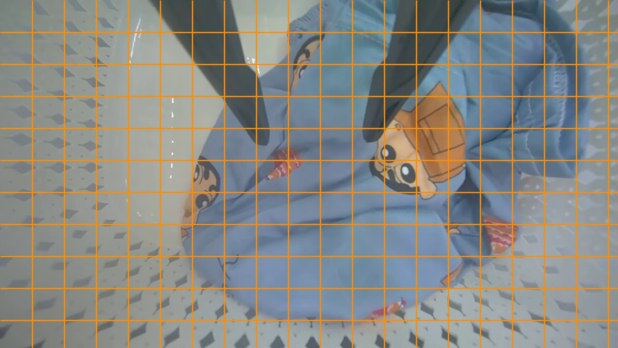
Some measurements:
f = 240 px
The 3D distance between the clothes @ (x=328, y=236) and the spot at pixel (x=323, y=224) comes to 0.007 m.
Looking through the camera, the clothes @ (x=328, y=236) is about 0.098 m away.
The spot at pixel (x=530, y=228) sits 0.112 m from the camera.
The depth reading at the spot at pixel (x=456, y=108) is 0.104 m.
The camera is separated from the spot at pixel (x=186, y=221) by 0.121 m.
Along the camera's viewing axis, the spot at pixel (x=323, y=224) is 0.103 m out.
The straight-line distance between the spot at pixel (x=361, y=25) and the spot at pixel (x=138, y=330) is 0.148 m.
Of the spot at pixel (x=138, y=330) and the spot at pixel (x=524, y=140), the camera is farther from the spot at pixel (x=524, y=140).
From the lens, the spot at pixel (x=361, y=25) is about 0.105 m away.
